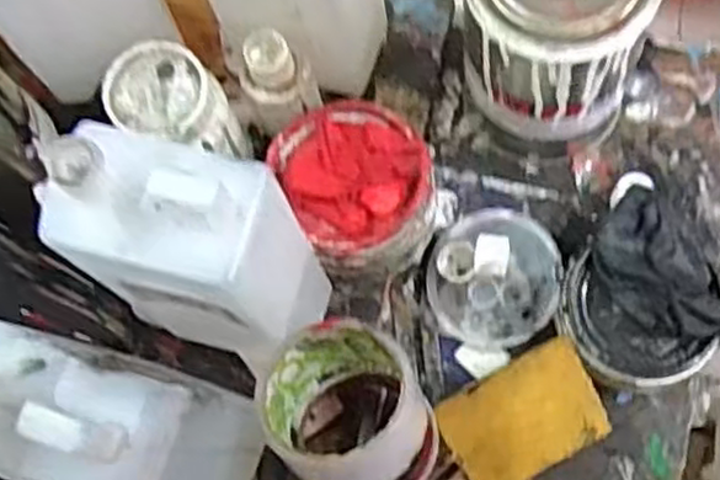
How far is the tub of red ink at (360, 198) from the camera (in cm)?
55.0
